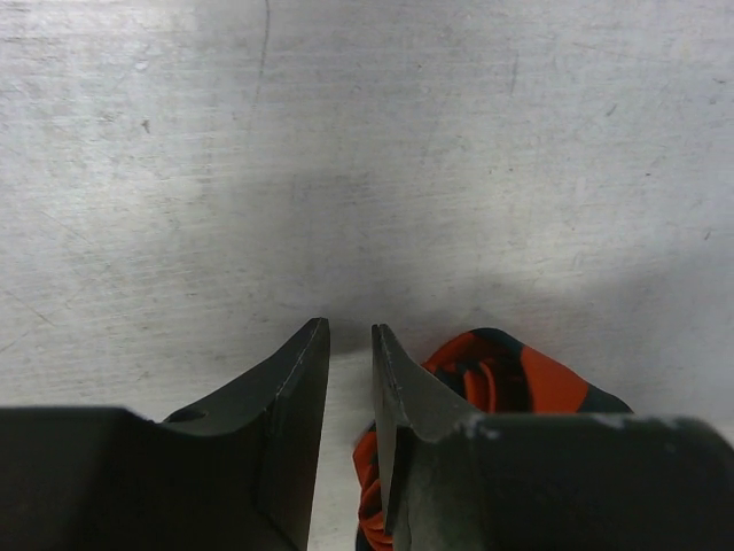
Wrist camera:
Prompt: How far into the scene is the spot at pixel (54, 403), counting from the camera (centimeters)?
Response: 14.5 cm.

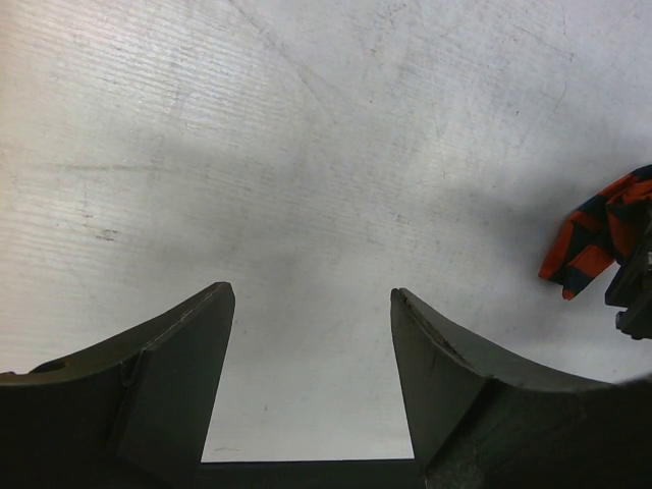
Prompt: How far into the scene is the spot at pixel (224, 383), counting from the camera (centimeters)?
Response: 24.3 cm.

